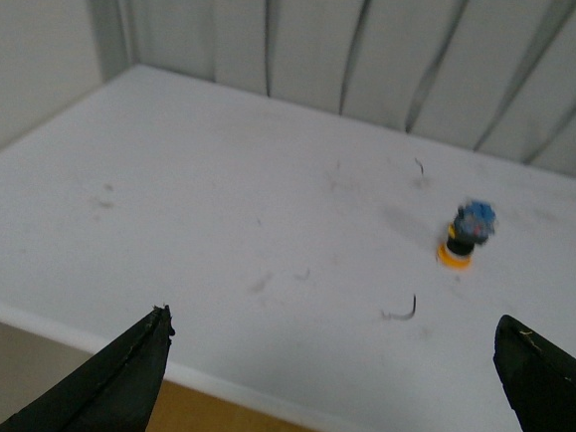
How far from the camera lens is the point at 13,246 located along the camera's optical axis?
39.0 cm

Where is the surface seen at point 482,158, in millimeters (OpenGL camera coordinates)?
(312, 91, -631)

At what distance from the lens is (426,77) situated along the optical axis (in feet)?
1.866

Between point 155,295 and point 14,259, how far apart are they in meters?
0.143

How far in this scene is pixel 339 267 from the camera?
0.423 m

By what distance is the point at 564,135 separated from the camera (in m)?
0.569

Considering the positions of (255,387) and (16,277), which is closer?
(255,387)

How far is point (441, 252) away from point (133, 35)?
1.903ft

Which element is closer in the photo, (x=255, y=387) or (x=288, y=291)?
(x=255, y=387)

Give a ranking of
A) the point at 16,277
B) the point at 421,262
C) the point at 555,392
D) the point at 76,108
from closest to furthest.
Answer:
the point at 555,392
the point at 16,277
the point at 421,262
the point at 76,108

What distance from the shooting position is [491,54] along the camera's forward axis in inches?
20.07

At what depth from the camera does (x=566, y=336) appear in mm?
392

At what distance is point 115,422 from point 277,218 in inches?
15.57

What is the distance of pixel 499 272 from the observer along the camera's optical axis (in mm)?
447

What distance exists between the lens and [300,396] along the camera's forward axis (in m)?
0.315

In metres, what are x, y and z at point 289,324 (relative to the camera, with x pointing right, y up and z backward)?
(0.002, -0.100, -0.363)

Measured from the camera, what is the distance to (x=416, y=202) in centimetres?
52.4

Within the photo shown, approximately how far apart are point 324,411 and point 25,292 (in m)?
0.283

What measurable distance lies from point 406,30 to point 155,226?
404mm

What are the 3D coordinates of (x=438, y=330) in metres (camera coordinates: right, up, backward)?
(0.145, -0.111, -0.378)

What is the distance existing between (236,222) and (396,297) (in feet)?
0.634

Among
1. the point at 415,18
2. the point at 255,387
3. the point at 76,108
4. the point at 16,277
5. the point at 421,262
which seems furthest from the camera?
the point at 76,108

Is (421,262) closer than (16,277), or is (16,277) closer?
(16,277)
